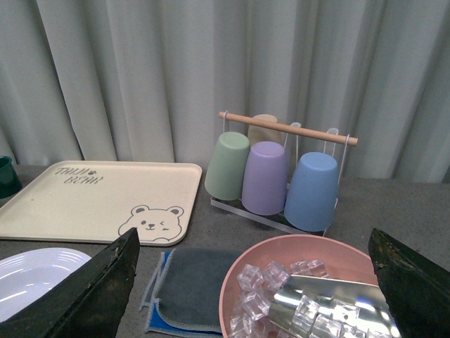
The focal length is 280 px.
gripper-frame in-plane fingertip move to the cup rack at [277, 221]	3.4 inches right, 10.6 inches down
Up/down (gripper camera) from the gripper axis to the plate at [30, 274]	down
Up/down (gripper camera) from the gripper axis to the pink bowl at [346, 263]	down
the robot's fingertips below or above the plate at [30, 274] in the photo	above
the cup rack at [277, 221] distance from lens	20.4 inches
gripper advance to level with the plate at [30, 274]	8.0 inches
